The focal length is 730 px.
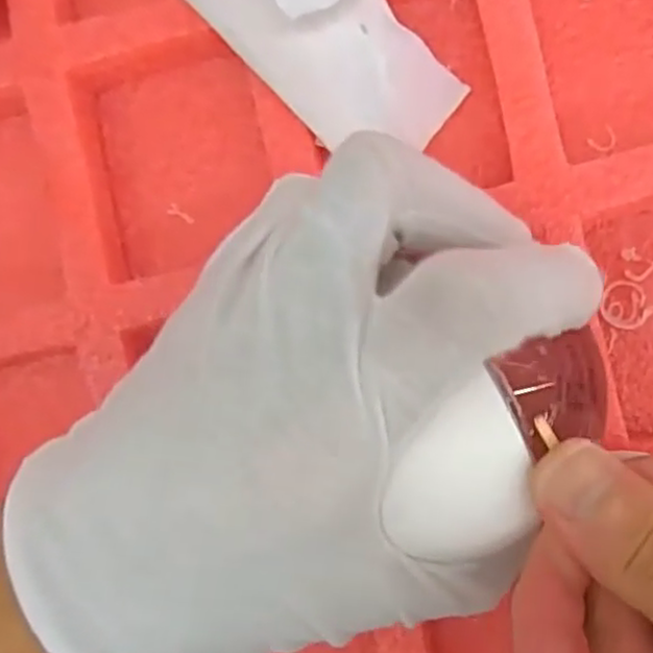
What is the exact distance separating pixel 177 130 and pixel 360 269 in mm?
132

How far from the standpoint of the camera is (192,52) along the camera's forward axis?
0.775 feet

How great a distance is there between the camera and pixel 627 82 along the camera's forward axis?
20.8 centimetres

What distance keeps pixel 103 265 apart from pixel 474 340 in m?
0.146

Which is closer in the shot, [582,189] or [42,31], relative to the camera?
[582,189]

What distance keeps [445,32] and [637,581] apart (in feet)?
0.549

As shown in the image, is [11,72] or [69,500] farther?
[11,72]

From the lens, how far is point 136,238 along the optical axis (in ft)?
0.800

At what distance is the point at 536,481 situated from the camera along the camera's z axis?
14.4cm

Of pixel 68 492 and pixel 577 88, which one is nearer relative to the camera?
pixel 68 492

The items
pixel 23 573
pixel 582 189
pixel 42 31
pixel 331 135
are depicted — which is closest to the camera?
pixel 23 573

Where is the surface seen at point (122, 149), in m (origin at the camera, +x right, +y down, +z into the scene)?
(-0.062, -0.055, 0.255)

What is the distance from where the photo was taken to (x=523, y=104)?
20.3 centimetres

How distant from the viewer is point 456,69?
223 millimetres

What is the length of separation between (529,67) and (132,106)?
127mm

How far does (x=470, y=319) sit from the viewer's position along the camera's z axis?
12.7cm

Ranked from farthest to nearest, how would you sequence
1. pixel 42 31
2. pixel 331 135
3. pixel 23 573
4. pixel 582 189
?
1. pixel 42 31
2. pixel 331 135
3. pixel 582 189
4. pixel 23 573

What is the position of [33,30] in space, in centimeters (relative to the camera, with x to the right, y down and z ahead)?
(-8.5, -8.8, 24.9)

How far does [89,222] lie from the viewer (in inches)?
9.45

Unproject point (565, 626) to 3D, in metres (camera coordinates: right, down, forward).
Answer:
(0.050, 0.063, 0.143)

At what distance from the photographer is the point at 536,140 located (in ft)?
0.657

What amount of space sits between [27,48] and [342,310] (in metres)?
0.164

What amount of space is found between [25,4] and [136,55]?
40mm
